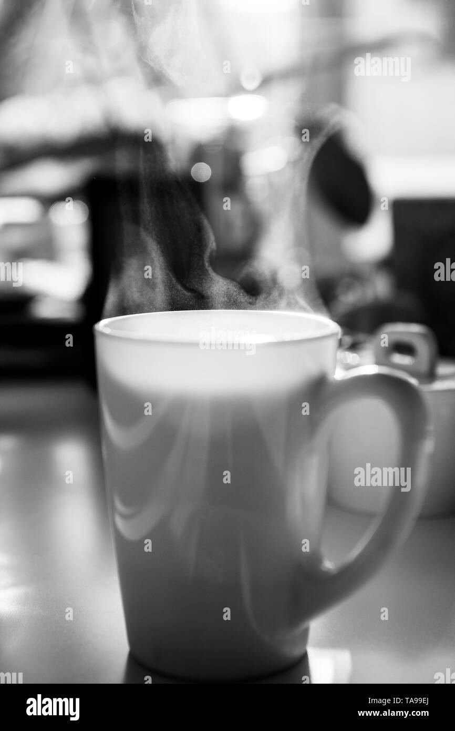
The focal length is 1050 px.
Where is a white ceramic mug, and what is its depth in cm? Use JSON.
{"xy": [235, 483], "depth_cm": 34.5}
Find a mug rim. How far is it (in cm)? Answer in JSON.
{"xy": [171, 339], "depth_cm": 34.3}
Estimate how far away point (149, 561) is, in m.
0.35
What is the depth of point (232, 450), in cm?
34.3
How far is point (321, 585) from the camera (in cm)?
35.5
